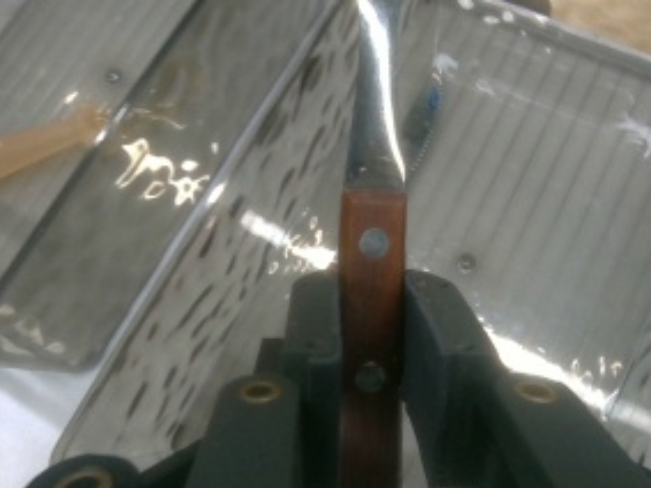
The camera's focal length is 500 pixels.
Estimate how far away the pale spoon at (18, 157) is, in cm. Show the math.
True span ≈ 1.6 cm
Edges: (11, 135), (23, 170)
Span in the image = sqrt((23 - 11)^2 + (170 - 135)^2) = 37 px
Depth = focal length * true span / span in the image = 500 * 1.6 / 37 = 21.6 cm
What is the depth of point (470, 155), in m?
0.225
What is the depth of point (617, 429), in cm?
18.3
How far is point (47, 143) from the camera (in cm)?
23.1
